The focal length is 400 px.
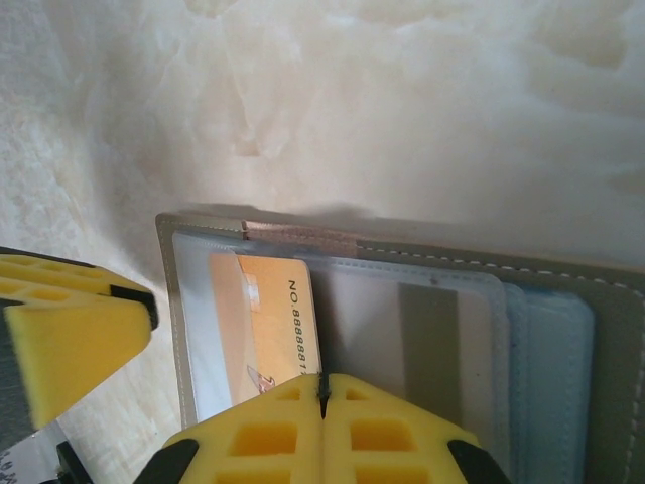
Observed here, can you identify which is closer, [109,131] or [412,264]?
[412,264]

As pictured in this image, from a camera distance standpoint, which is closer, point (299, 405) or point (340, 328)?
point (299, 405)

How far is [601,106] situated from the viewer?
0.201ft

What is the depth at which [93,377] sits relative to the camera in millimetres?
118

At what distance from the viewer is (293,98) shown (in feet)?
0.340

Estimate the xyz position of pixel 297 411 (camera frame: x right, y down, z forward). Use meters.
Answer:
(-0.005, 0.030, 0.072)

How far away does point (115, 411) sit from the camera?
0.928ft

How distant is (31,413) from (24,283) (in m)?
0.040

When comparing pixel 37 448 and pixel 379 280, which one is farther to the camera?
pixel 37 448

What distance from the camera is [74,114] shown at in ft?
0.699

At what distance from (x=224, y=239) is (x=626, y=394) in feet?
0.358

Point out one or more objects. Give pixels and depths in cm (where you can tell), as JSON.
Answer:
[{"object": "thin gold-yellow plastic card", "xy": [263, 323], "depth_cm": 10.9}, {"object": "clear plastic sleeves", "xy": [383, 303]}]

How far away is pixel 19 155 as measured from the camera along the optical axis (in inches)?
12.34

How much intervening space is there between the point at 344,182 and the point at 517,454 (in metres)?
0.068

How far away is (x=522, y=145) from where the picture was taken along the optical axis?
7.0cm

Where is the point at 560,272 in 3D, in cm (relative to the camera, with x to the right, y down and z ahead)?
(4.2, 0.5, 6.9)

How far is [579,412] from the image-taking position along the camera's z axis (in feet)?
0.218
